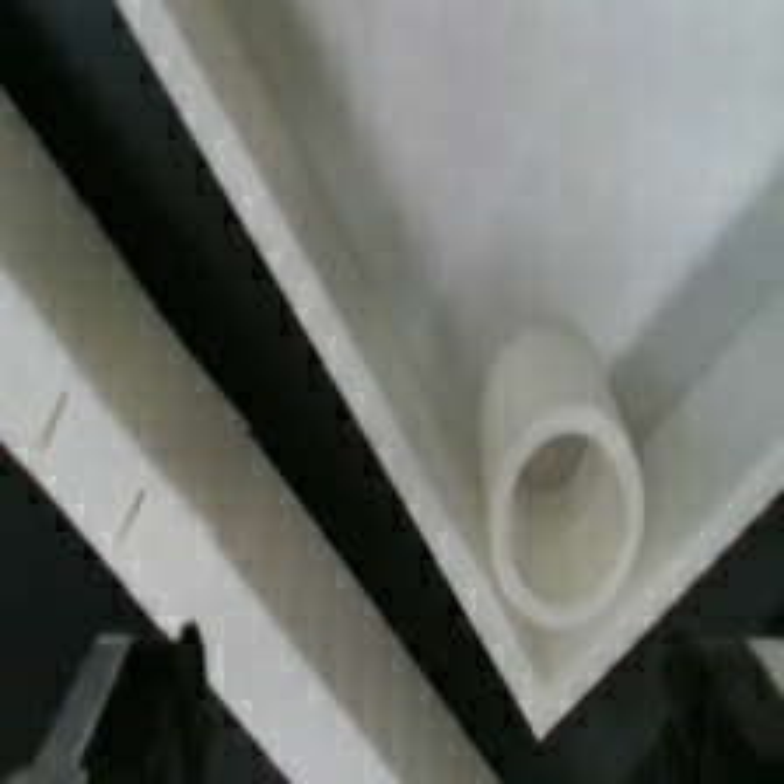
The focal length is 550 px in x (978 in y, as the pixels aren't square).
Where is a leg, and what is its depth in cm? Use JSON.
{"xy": [561, 512], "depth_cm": 14.8}
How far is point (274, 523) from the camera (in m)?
0.143
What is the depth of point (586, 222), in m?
0.130
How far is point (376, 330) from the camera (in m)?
0.126
